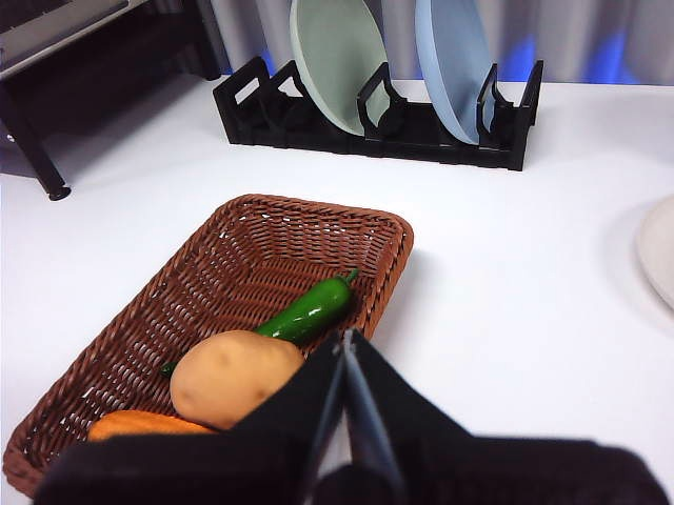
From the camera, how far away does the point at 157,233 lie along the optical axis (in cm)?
56.0

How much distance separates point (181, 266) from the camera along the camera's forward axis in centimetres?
41.1

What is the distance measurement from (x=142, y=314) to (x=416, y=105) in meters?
0.464

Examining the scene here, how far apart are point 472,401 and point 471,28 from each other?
46.1 centimetres

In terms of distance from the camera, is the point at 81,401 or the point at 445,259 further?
the point at 445,259

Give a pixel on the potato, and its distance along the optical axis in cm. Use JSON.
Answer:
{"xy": [234, 377], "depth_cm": 30.1}

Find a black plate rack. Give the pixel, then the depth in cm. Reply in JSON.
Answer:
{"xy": [379, 116], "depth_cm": 65.0}

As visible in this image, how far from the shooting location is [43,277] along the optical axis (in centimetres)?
52.7

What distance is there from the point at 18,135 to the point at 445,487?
70.2 cm

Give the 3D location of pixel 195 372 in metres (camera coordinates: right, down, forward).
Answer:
(-0.097, 0.079, 0.307)

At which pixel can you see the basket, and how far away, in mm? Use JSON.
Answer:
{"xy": [226, 248], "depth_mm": 453}

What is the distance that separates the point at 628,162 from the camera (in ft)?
1.755

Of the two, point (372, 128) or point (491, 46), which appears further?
point (491, 46)

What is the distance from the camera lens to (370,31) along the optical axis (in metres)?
0.653

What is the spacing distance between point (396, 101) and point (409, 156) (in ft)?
0.355

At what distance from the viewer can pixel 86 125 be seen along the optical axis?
0.820 metres

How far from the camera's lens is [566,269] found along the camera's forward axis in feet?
1.409

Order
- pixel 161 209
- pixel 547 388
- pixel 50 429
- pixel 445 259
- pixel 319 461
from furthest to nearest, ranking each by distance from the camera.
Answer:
pixel 161 209 > pixel 445 259 > pixel 547 388 > pixel 50 429 > pixel 319 461

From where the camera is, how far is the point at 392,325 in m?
0.410

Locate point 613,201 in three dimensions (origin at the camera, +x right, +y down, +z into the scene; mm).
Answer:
(275, -51, 491)
